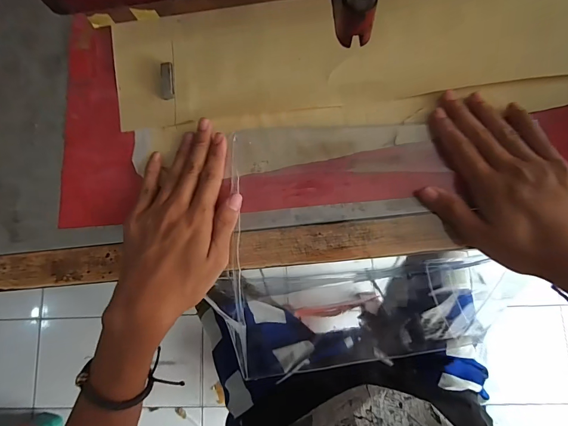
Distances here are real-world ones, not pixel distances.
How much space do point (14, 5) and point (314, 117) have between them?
353 mm

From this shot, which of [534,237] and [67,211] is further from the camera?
[67,211]

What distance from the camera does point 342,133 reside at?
310 mm

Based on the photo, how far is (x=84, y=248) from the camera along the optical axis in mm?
315

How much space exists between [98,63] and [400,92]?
303 mm

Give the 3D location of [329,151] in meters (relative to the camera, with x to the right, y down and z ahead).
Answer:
(0.042, -0.057, 0.307)

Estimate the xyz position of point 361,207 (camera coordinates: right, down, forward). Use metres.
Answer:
(0.071, -0.005, 0.301)

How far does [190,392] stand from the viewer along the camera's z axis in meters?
1.11

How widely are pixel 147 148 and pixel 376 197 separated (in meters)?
0.22

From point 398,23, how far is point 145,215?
11.80 inches

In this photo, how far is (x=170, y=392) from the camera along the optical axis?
3.649 ft

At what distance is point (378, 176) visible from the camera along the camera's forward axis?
0.994 ft

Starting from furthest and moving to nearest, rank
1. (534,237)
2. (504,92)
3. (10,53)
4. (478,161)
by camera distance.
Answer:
1. (10,53)
2. (504,92)
3. (478,161)
4. (534,237)

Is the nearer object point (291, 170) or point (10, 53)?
point (291, 170)

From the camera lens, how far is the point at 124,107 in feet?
1.09

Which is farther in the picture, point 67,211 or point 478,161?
point 67,211

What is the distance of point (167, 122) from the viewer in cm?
32.2

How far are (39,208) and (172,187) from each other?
14.0 centimetres

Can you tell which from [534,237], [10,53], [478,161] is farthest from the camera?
[10,53]

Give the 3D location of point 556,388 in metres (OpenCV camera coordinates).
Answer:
(0.857, 0.550, 1.042)

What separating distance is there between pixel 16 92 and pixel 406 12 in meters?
0.40

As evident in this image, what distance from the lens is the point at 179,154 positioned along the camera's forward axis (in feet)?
1.01

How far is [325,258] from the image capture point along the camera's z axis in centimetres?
30.2
